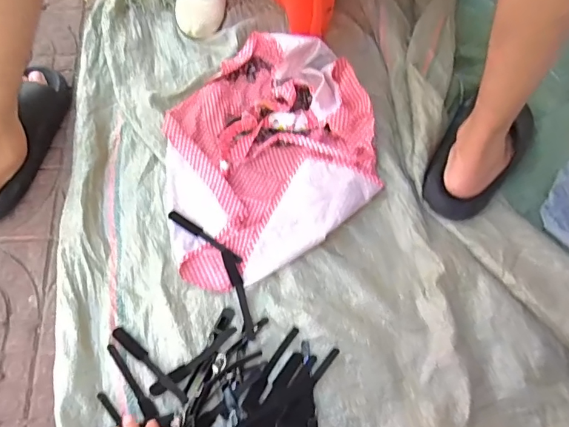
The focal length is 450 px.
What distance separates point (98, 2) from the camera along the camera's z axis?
87.0cm

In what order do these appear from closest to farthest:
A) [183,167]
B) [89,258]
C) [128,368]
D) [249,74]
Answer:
[128,368] → [89,258] → [183,167] → [249,74]

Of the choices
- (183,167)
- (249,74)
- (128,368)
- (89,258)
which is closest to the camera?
(128,368)

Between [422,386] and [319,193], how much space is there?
0.305 meters

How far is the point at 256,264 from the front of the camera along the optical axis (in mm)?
648

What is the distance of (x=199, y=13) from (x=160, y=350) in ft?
2.053

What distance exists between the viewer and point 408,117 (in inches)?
31.61

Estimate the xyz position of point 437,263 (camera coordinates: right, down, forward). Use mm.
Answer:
(223, 73, 676)

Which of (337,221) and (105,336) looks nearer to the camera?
(105,336)

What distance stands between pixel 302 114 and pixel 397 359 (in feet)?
1.368

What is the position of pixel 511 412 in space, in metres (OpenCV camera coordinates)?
(0.293, 0.258, 0.607)

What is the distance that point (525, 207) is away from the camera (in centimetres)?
77.1

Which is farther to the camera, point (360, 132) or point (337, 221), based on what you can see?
point (360, 132)

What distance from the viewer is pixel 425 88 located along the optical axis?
767 mm

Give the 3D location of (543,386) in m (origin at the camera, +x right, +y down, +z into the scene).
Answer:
(0.338, 0.226, 0.615)

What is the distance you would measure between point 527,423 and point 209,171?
553 mm

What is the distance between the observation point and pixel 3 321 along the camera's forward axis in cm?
59.1

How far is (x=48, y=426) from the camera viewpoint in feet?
1.751

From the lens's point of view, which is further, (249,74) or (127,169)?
(249,74)

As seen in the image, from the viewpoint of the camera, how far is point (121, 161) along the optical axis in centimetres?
71.8

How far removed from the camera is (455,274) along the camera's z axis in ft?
2.194

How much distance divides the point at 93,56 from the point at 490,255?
0.756 metres

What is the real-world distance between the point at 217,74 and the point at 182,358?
1.644 ft
